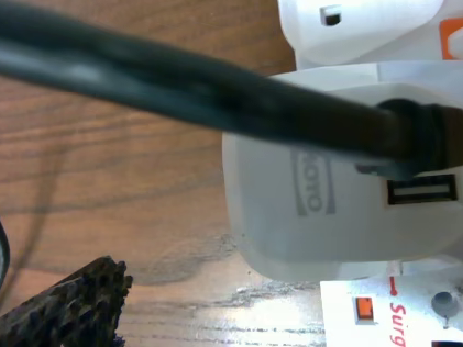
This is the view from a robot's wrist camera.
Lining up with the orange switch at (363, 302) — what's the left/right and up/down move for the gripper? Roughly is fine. Right by 1 in and down by 1 in
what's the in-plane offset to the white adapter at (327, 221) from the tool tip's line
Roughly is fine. Right by 0 in and up by 1 in
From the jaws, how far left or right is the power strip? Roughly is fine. Right by 1 in
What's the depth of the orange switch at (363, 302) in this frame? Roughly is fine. 4 in
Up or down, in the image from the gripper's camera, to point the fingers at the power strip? Up
